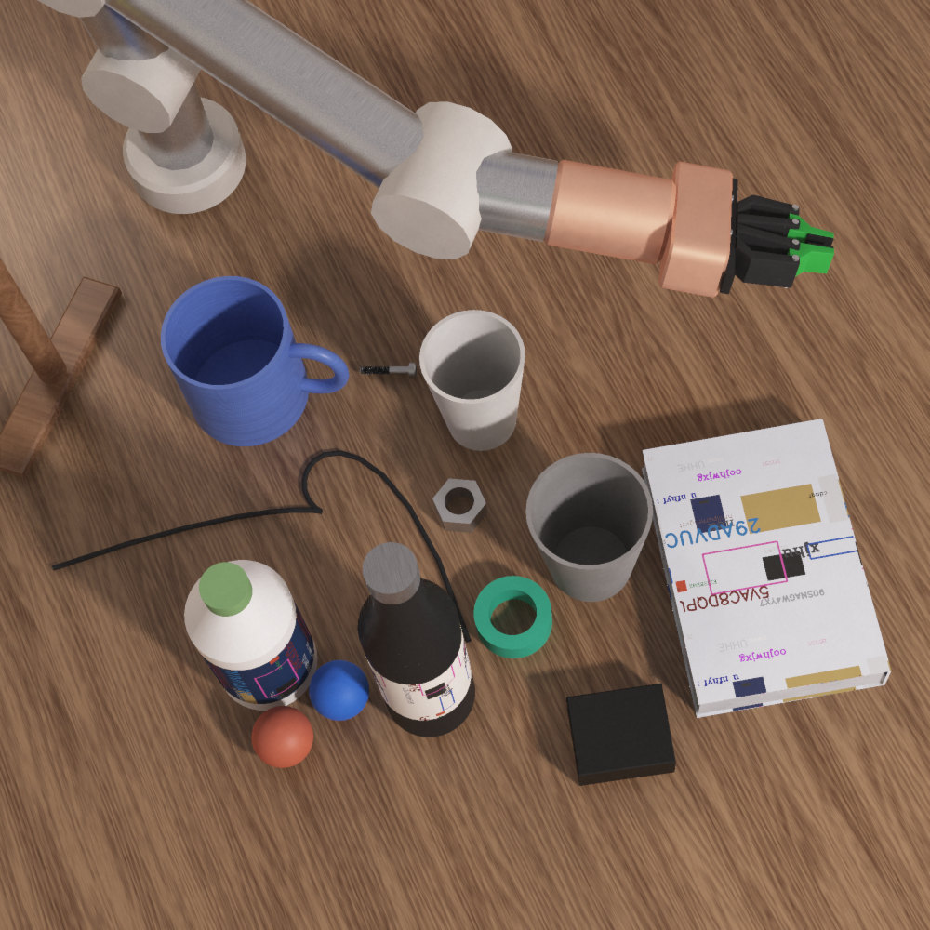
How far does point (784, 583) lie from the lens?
1138mm

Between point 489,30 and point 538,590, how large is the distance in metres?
0.478

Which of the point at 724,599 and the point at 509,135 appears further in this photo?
the point at 509,135

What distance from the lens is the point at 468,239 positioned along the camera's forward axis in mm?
1088

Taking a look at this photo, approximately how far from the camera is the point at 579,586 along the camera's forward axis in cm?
113.5

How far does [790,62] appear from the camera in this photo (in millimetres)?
1343

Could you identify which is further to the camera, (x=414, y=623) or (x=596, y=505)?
(x=596, y=505)

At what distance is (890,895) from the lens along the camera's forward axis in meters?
1.082

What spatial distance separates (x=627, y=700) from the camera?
111.8 cm

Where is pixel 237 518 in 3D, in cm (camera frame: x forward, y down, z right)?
(121.8, 3.7, -15.8)

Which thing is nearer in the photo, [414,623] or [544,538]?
[414,623]

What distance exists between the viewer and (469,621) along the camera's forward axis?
117.6cm

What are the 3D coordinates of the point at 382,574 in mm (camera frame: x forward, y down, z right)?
(947, 59, -45)

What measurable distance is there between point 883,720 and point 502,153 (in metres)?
0.437

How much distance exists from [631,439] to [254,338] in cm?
28.3

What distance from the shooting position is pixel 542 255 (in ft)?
4.231

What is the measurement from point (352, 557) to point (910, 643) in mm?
378
